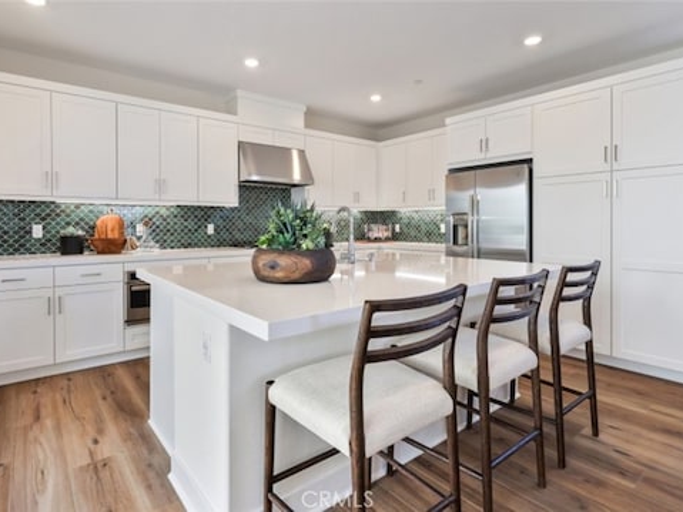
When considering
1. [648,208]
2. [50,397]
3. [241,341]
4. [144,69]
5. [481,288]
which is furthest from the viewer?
[144,69]

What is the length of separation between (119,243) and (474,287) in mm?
3047

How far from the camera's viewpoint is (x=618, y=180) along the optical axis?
131 inches

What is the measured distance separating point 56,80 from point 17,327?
2171 mm

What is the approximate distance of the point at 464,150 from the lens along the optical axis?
4.36 metres

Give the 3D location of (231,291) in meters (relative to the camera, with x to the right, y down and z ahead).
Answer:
(-0.41, 0.13, 1.52)

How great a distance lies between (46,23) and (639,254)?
4.69 m

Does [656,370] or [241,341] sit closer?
[241,341]

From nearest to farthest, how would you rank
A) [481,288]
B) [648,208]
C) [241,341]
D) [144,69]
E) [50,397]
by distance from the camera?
[241,341] → [481,288] → [50,397] → [648,208] → [144,69]

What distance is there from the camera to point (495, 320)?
156cm

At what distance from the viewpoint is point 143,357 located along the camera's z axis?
3.57 m

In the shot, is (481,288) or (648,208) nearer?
(481,288)

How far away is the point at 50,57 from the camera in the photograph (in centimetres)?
351

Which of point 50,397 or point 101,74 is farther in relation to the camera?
point 101,74

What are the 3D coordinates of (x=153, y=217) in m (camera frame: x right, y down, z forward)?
(-1.87, -0.38, 4.08)

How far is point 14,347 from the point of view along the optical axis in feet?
9.56

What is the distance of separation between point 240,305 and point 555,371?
1.53 meters

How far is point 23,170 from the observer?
125 inches

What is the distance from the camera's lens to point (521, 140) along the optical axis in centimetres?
391

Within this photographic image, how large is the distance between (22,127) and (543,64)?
4402 mm

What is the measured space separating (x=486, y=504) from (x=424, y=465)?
1.67 feet

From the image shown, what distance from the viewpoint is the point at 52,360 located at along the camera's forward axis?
10.0ft

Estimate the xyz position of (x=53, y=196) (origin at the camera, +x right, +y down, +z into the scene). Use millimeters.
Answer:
(-2343, -486, 3305)
